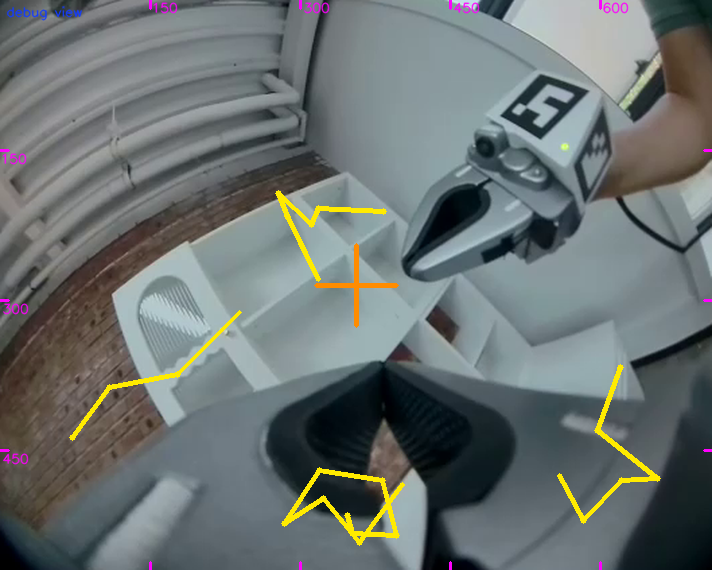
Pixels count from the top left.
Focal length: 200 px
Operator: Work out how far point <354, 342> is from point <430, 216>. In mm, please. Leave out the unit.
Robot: 721
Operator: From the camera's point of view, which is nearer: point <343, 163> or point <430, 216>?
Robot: point <430, 216>
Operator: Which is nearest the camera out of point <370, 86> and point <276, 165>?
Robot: point <370, 86>
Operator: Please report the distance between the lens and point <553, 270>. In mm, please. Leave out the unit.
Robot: 623
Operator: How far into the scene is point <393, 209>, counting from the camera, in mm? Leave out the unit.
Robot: 1134
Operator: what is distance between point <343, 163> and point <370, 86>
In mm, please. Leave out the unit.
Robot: 527
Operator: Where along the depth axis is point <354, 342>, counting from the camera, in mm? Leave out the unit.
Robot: 811
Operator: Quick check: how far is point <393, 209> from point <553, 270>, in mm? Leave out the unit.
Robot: 880
